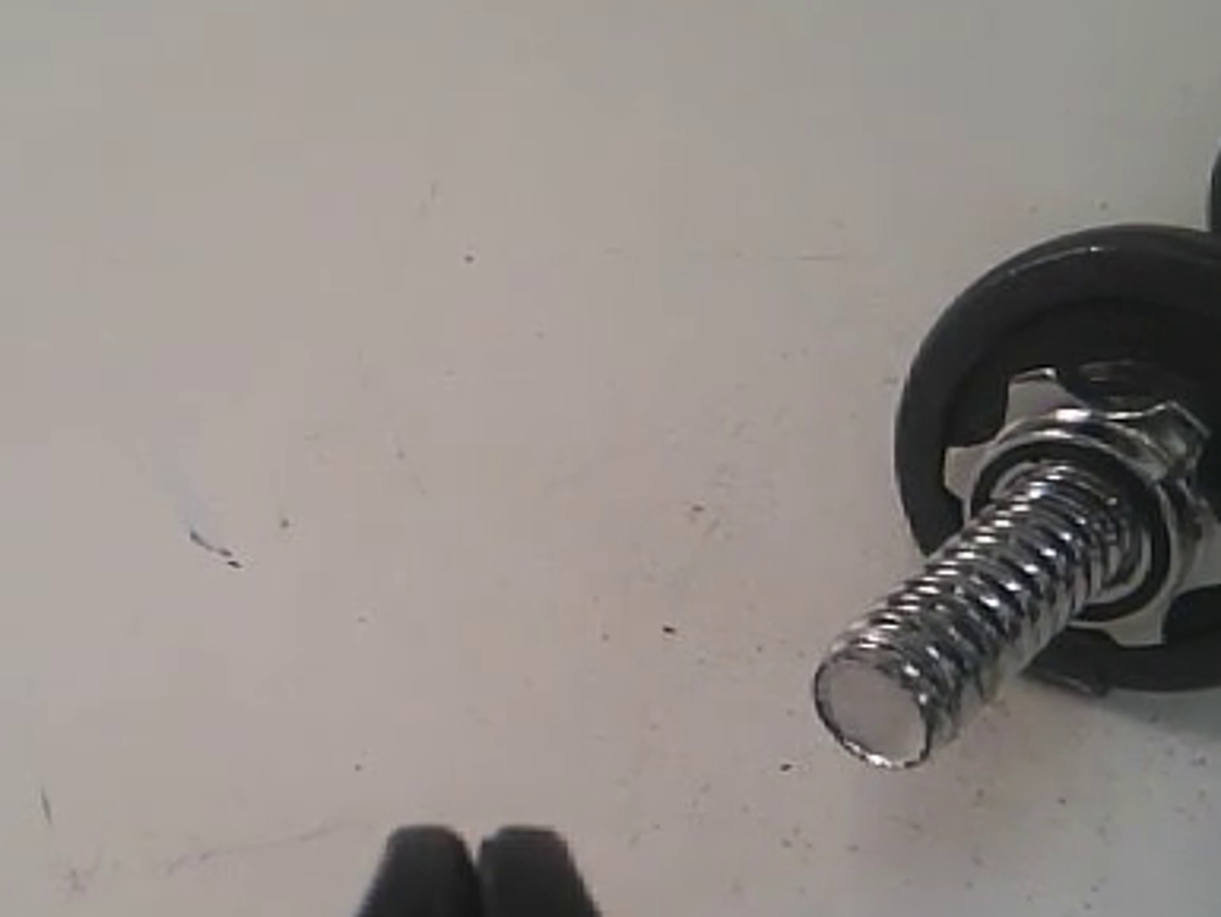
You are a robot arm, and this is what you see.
What would you say the width of the threaded rod near 905,677 is in inches? Digits only.
0.8

